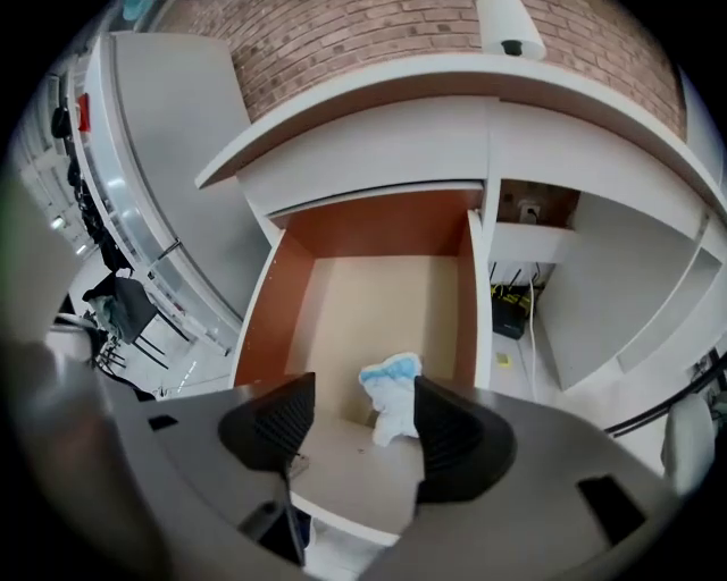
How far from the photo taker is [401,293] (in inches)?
10.48

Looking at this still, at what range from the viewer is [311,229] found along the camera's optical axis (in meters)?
0.26

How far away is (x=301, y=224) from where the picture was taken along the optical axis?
0.811 ft

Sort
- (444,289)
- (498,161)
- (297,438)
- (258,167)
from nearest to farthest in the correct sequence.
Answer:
(297,438)
(498,161)
(258,167)
(444,289)

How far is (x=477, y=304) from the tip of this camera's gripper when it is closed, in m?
0.12

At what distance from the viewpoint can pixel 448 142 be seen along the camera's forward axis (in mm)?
112

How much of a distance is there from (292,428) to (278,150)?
243 millimetres

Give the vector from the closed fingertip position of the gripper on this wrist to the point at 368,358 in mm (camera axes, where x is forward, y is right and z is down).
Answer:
(138, 11, 46)

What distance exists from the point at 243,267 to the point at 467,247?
2.264 feet

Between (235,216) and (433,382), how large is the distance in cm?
73.2

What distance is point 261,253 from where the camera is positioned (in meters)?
0.63

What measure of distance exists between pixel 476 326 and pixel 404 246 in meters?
0.17

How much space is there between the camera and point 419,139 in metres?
0.12

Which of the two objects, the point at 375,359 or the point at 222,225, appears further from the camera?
the point at 222,225

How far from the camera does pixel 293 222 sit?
9.71 inches

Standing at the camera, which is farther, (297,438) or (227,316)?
(227,316)

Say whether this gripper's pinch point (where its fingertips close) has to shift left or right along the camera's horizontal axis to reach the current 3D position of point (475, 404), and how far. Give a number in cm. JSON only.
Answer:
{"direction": "right", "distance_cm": 4.7}

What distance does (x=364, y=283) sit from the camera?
0.29 m

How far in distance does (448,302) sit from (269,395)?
24.3cm

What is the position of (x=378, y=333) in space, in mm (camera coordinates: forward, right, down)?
(254, 19, 63)

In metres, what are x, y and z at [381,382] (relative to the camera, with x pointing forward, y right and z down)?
(0.200, 0.019, 0.116)

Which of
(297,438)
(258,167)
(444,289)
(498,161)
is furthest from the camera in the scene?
(444,289)

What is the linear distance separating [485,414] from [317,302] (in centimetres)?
29.7

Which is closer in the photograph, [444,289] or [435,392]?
[435,392]

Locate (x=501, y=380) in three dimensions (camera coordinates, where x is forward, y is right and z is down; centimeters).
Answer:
(48.7, 49.7, 32.7)

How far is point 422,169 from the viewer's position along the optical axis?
5.50 inches

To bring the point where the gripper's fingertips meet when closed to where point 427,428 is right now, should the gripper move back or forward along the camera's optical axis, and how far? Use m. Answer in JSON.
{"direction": "back", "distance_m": 0.036}
